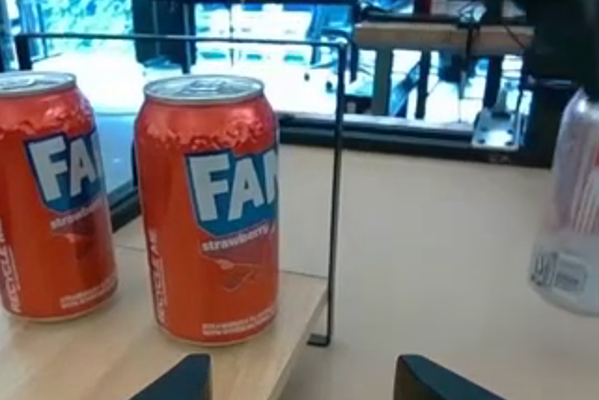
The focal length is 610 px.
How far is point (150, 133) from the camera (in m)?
0.262
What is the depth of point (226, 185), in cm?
26.5
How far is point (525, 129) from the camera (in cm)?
69.2
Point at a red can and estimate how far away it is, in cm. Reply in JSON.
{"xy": [28, 129], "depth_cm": 27.9}
